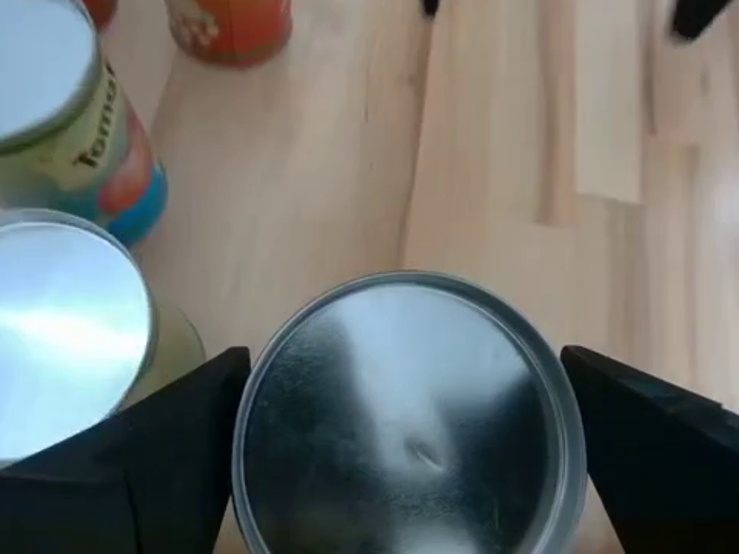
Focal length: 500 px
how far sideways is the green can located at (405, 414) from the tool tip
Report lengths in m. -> 0.003 m left
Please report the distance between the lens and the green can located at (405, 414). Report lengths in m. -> about 0.092 m
